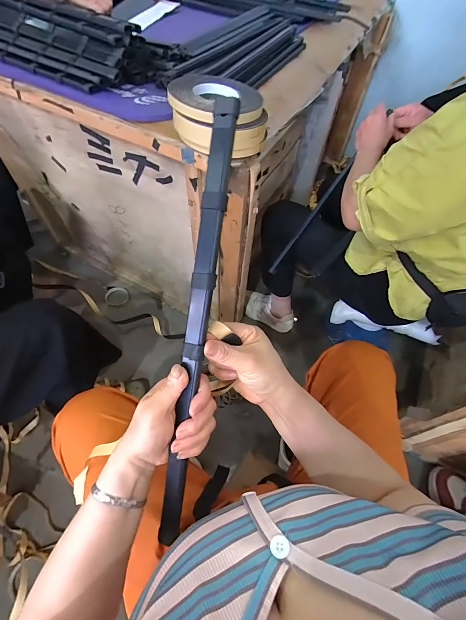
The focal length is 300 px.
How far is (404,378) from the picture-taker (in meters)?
1.022

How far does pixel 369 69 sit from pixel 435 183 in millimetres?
1167

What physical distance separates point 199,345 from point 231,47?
785 mm

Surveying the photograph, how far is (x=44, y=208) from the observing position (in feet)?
3.476

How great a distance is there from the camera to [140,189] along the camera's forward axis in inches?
28.77

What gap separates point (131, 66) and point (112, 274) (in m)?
0.714

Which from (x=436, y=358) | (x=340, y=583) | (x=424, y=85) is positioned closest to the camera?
(x=340, y=583)

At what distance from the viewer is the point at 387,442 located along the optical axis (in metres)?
0.508

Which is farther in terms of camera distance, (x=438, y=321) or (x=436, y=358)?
(x=436, y=358)

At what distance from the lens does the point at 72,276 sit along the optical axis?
3.882 ft

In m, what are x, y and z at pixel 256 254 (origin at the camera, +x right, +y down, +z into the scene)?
(0.083, -0.201, 1.099)

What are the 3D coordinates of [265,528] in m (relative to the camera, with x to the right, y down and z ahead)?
(0.026, 0.178, 0.247)

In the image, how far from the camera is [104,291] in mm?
1130

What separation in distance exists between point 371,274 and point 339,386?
0.283m

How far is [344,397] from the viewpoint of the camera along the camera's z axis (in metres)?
0.533

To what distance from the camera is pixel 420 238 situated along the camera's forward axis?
52.0 centimetres

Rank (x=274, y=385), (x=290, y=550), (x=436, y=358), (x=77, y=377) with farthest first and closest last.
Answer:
1. (x=436, y=358)
2. (x=77, y=377)
3. (x=274, y=385)
4. (x=290, y=550)

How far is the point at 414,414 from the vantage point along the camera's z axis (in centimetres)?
78.5

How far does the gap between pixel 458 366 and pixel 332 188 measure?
1.952 feet

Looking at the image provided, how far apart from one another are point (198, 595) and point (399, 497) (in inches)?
9.52

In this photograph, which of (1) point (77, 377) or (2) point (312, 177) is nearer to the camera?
(1) point (77, 377)

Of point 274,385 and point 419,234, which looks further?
point 419,234

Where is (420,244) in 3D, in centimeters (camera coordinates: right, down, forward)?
(32.2, -11.4, 52.3)
